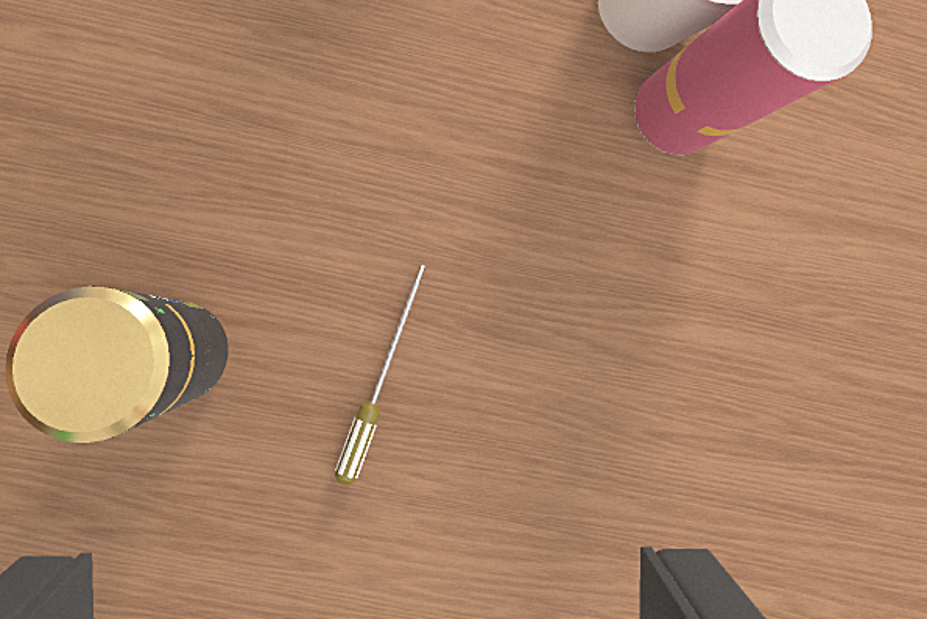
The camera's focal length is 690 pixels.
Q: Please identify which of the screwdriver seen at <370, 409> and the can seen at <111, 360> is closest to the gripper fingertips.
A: The can
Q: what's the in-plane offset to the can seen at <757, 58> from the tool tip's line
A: Right 15.4 cm, up 13.5 cm
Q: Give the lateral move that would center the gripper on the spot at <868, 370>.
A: Right 28.0 cm
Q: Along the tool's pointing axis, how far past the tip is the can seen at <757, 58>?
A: ~17.3 cm
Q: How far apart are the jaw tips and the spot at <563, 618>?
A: ~29.5 cm
